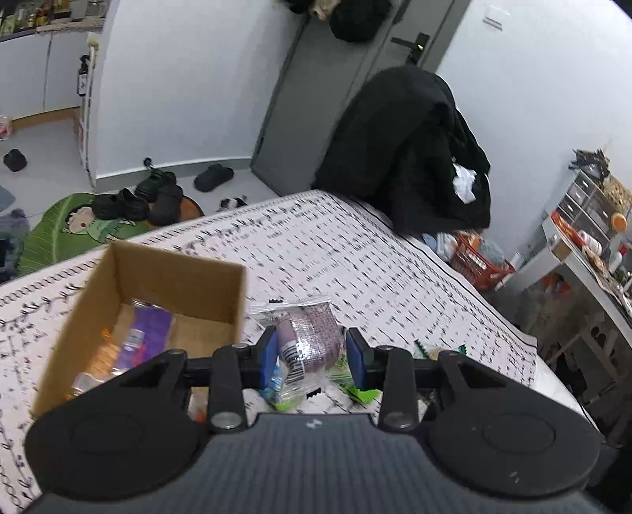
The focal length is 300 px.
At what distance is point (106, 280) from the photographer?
0.240m

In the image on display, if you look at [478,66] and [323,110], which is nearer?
[478,66]

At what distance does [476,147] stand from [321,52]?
890mm

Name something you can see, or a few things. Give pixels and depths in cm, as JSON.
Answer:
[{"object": "patterned bed", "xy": [356, 253], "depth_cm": 51.4}, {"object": "red basket", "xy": [478, 261], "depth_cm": 58.2}, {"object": "purple packet", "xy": [148, 330], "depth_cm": 24.4}, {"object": "open cardboard box", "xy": [166, 277], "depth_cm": 27.4}, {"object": "green mat", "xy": [67, 233], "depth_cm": 79.7}, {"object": "black coat", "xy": [411, 150], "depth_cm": 54.7}]

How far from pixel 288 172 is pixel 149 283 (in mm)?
1271

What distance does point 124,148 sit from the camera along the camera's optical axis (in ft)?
3.280

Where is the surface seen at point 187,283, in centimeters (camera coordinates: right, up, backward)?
(-12.8, -2.0, -28.1)

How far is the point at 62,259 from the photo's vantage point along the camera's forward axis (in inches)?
28.23

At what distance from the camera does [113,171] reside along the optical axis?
3.371ft

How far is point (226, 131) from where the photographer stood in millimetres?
1341

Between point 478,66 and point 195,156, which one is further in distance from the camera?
point 195,156

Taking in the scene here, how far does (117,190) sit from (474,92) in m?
1.487

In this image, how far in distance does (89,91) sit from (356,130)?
1224 mm

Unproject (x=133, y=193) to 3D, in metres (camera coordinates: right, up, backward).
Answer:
(-0.782, 0.305, -1.082)

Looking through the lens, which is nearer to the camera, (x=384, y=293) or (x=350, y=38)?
(x=384, y=293)

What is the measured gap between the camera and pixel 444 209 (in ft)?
2.168

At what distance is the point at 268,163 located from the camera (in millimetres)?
1539

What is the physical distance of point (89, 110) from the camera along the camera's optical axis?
0.896 meters
